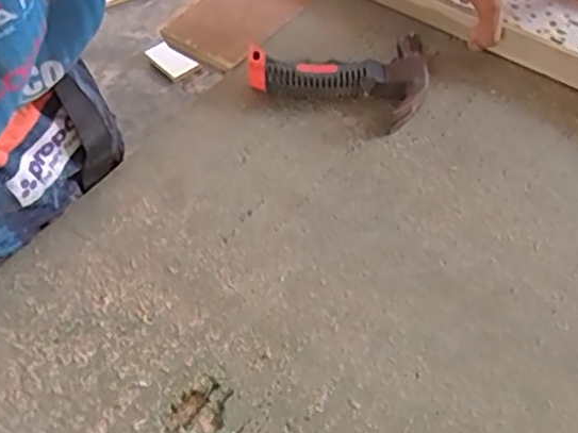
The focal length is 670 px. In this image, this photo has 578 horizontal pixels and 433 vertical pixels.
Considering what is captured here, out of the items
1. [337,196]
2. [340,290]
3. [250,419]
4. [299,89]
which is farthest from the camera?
[299,89]

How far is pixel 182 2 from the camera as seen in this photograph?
1.969 meters

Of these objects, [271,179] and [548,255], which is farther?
[271,179]

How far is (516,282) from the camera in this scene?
0.467m

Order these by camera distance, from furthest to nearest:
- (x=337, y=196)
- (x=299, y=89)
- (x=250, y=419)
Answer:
(x=299, y=89) > (x=337, y=196) > (x=250, y=419)

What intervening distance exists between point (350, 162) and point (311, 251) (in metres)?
0.094

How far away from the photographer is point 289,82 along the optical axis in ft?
1.879

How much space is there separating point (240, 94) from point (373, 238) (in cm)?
19.0

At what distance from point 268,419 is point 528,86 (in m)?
0.375

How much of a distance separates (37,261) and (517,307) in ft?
1.124

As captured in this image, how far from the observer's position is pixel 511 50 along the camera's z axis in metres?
0.598

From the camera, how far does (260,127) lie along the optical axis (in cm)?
57.2

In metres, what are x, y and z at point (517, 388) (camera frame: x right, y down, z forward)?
(0.148, 0.112, 0.422)

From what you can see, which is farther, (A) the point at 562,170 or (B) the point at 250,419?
(A) the point at 562,170

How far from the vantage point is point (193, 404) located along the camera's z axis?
0.431 meters

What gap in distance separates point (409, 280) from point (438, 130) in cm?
15.4

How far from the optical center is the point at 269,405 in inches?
16.77

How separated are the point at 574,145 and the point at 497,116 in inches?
2.72

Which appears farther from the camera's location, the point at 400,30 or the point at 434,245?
the point at 400,30

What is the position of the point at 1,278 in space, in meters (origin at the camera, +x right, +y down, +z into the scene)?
(-0.200, 0.043, 0.486)

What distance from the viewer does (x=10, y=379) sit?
0.444m

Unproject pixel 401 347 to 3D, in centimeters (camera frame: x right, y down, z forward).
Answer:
(7.6, 8.8, 44.3)

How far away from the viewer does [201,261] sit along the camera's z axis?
49.2 cm
